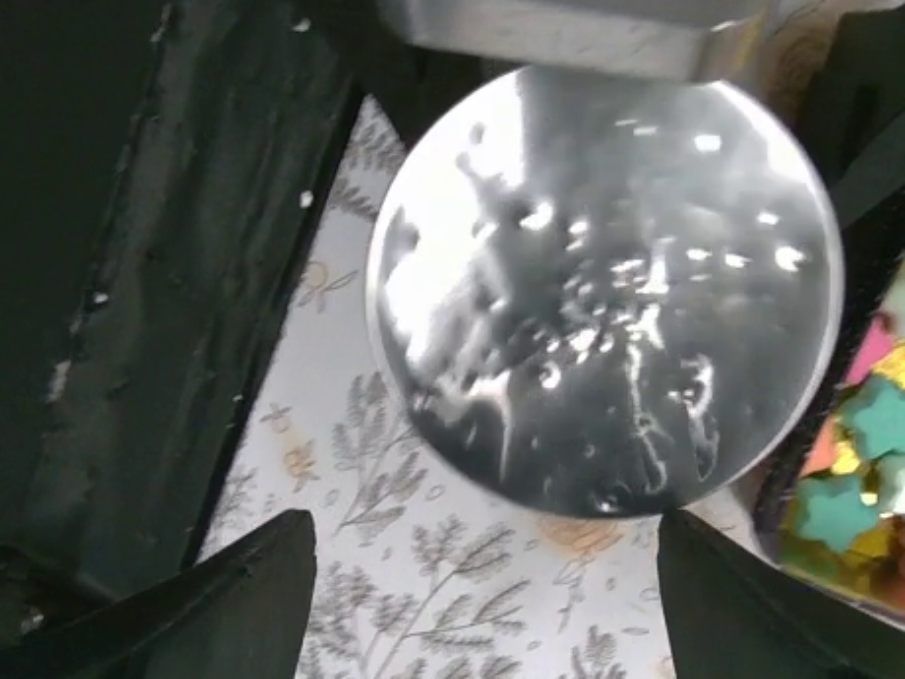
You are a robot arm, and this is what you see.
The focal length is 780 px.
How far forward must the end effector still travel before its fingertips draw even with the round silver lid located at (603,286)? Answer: 2.6 cm
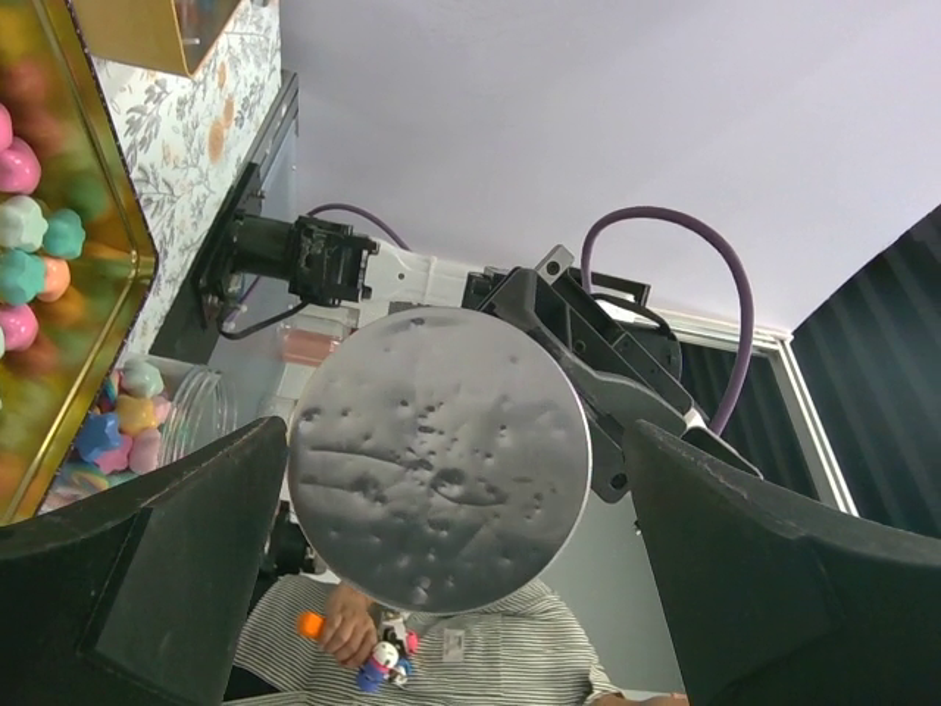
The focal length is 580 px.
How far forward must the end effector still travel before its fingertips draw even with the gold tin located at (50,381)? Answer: 7.7 cm
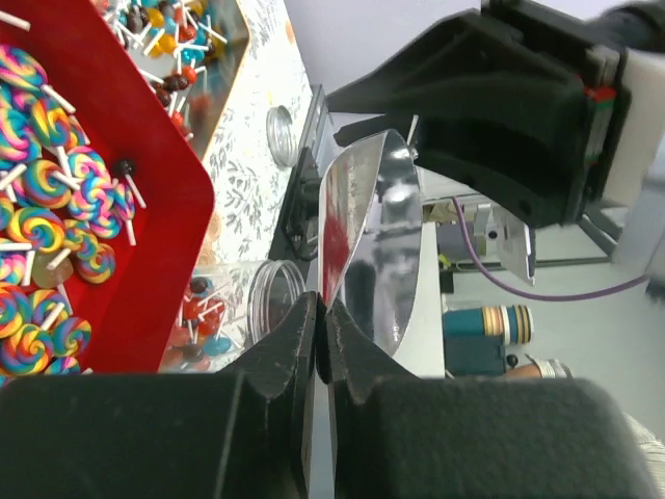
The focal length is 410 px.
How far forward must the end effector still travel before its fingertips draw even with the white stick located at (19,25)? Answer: 12.3 cm
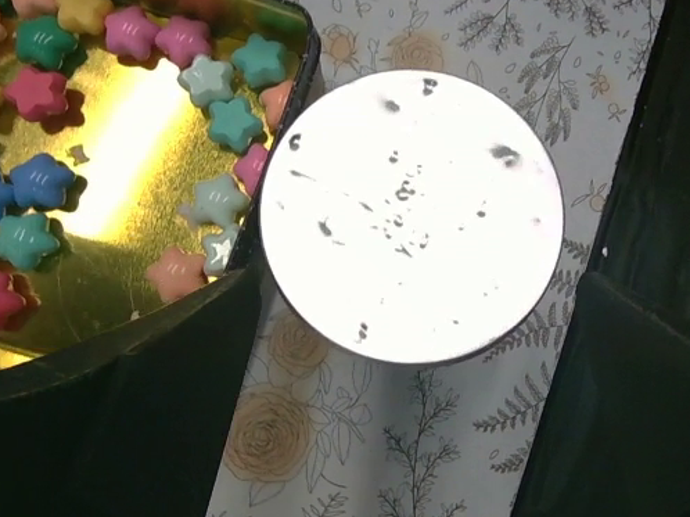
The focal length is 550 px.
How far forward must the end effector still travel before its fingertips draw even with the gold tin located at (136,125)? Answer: 10.5 cm
